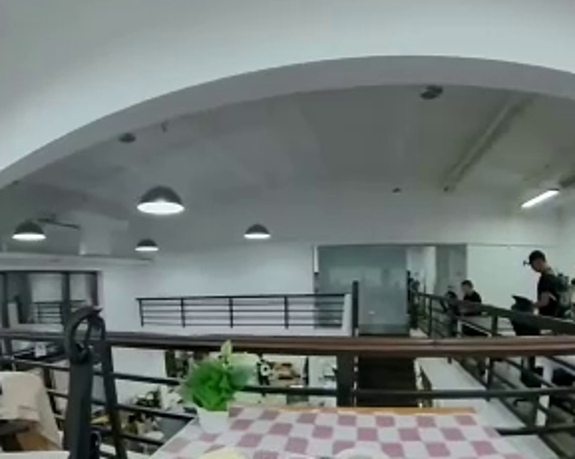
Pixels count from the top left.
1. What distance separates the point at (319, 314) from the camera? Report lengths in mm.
5851
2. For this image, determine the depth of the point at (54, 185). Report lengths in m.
5.062
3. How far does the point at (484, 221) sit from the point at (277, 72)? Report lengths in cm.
517.5
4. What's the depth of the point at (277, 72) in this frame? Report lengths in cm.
134.6
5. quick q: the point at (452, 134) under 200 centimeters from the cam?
Nope
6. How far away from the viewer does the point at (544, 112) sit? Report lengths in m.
2.974
